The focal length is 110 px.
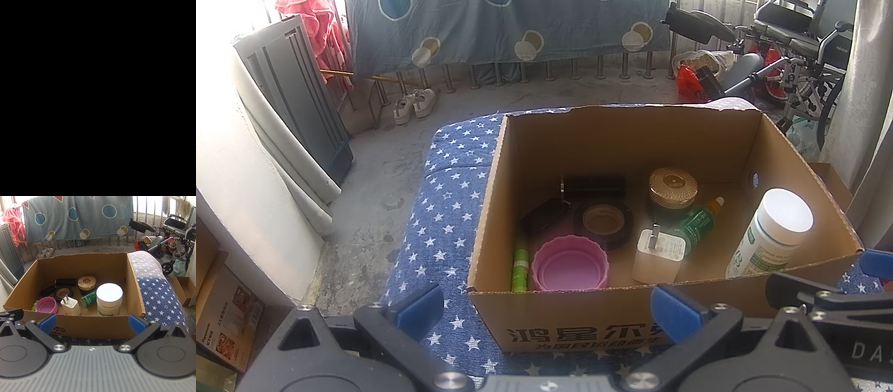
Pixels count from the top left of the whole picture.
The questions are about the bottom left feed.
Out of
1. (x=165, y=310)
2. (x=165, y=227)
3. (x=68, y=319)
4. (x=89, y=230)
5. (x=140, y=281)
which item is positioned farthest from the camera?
(x=89, y=230)

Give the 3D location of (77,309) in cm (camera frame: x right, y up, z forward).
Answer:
(-5.6, -4.2, 30.3)

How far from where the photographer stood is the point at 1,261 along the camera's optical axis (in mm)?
890

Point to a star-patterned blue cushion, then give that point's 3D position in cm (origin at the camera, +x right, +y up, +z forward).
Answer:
[158,294], at (21.3, -0.2, 35.5)

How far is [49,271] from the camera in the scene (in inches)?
14.82

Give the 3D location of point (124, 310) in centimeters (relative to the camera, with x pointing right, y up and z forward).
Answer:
(7.7, -4.7, 31.2)

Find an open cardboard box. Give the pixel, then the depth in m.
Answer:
(84, 264), 0.354 m

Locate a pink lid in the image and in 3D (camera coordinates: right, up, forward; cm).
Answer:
(46, 306), at (-16.0, -4.0, 32.6)

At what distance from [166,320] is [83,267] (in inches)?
12.08

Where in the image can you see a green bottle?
(89,298)

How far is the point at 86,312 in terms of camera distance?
32.0 cm

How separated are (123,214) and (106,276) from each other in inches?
62.23

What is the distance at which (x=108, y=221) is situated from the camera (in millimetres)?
1486

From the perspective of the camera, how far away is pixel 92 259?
342 mm

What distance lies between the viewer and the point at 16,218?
1.325m

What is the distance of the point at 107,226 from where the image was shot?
154.3 cm

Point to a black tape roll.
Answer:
(63, 293)

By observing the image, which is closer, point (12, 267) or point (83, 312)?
point (83, 312)

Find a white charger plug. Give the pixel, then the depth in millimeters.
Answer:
(70, 307), 287 millimeters

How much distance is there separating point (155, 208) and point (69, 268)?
6.234ft

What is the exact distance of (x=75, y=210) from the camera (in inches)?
53.15

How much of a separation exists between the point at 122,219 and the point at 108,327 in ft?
5.819

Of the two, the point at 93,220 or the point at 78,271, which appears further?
the point at 93,220
